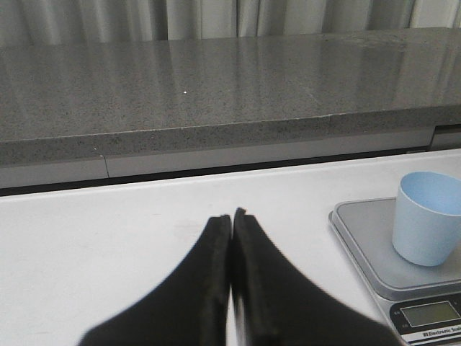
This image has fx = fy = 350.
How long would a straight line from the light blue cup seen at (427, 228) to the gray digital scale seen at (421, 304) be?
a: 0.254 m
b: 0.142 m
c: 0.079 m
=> c
